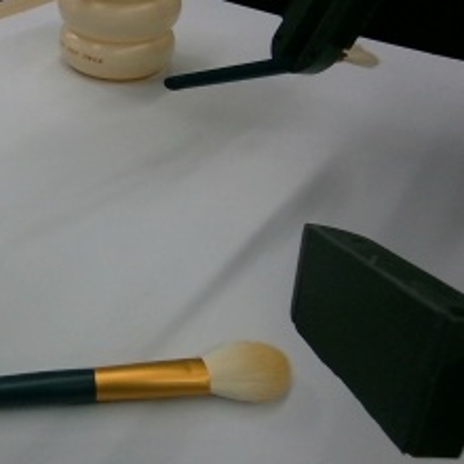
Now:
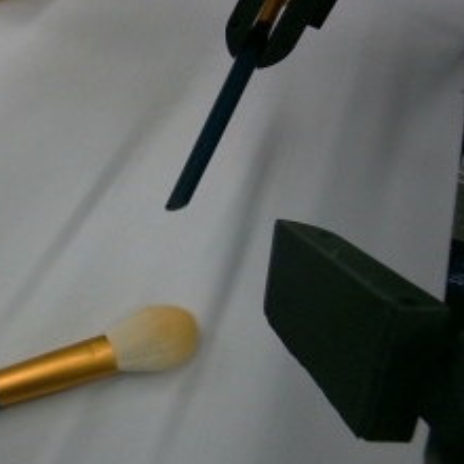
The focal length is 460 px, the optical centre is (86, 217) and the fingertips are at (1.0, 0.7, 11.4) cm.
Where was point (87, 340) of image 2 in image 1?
[184, 359]
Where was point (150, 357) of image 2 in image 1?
[243, 384]
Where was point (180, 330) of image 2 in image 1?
[273, 365]
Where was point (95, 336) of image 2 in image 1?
[193, 357]
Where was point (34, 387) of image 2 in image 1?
[132, 389]
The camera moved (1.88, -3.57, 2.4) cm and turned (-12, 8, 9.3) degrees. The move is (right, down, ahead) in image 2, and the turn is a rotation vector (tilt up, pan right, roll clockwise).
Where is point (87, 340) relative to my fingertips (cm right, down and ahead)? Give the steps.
Match in image 1: (184, 359)
Lens distortion: small
Corrected for the turn = (184, 359) rotated by (12, -8, -9.3) degrees = (129, 245)
Shift in y = 245 - 340 = -95 px
Pixels from centre = 245 - 217 = 28 px
Depth = (focal length * move down - pixels from centre * move ahead) / shift = (460 * (-3.57) - 28 * 2.4) / (-95) = (-1642.2 - 67.2) / (-95) = -1709.4 / (-95) = 18.0 cm
Right of the camera = (x - centre x) * depth / focal length = (87 - 86) * 18.0 / 460 = 0.0 cm
Down from the camera = (y - centre y) * depth / focal length = (340 - 217) * 18.0 / 460 = 4.8 cm
Offset = (right, down, depth) - fingertips = (0.0, 4.8, 18.0) - (1.0, 0.7, 11.4) = (-1.0, 4.1, 6.6) cm
Between the fingers? no
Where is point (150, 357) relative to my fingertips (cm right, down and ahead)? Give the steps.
Match in image 1: (243, 384)
Lens distortion: small
Corrected for the turn = (243, 384) rotated by (12, -8, -9.3) degrees = (184, 257)
Shift in y = 257 - 357 = -100 px
Pixels from centre = 257 - 217 = 40 px
Depth = (focal length * move down - pixels from centre * move ahead) / shift = (460 * (-3.57) - 40 * 2.4) / (-100) = (-1642.2 - 96) / (-100) = -1738.2 / (-100) = 17.4 cm
Right of the camera = (x - centre x) * depth / focal length = (150 - 86) * 17.4 / 460 = 2.4 cm
Down from the camera = (y - centre y) * depth / focal length = (357 - 217) * 17.4 / 460 = 5.3 cm
Offset = (right, down, depth) - fingertips = (2.4, 5.3, 17.4) - (1.0, 0.7, 11.4) = (1.4, 4.6, 6.0) cm
Between the fingers? no
